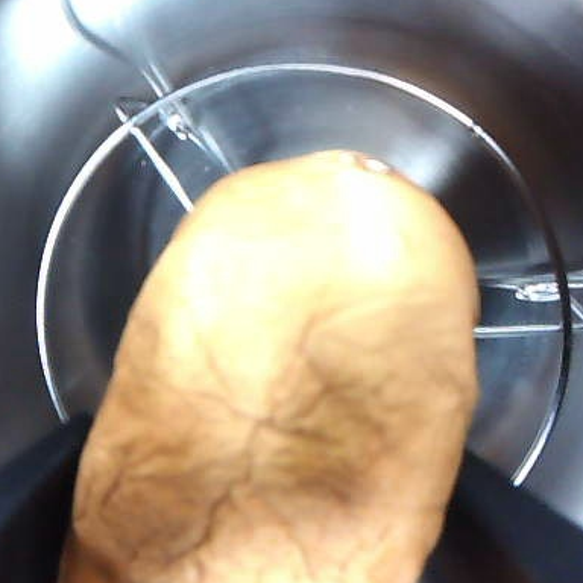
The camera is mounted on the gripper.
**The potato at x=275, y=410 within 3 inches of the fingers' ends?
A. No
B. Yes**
B

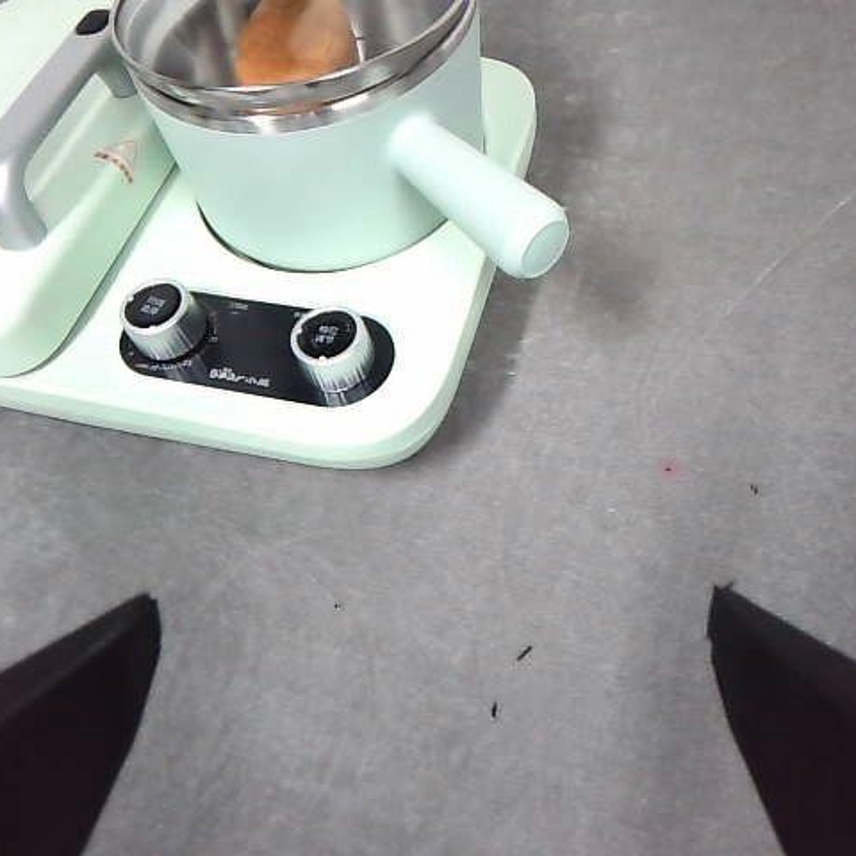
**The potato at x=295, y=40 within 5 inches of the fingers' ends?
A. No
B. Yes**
A

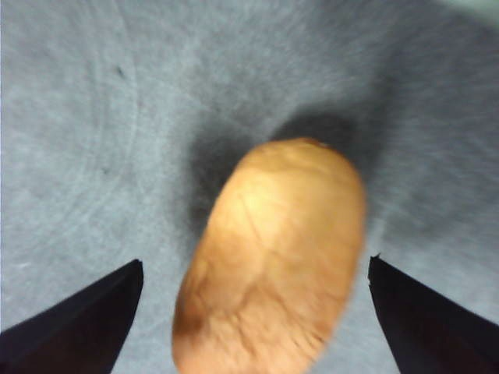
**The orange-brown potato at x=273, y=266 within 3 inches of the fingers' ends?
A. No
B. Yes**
B

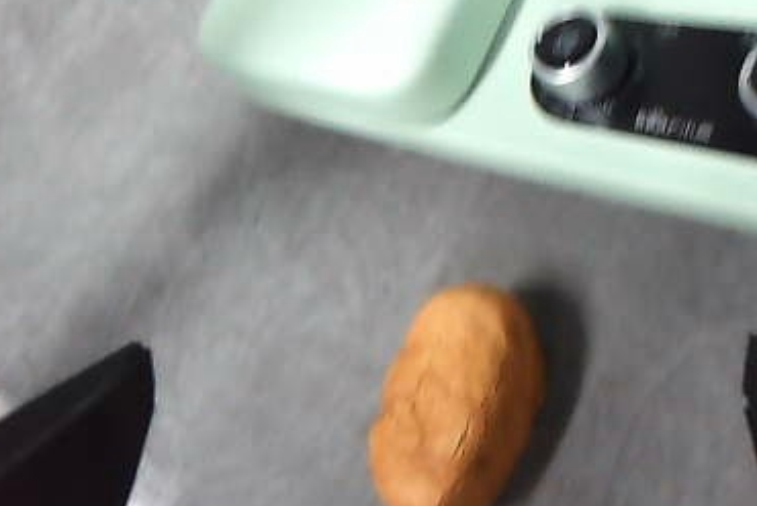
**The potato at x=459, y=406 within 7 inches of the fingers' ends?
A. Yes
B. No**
B

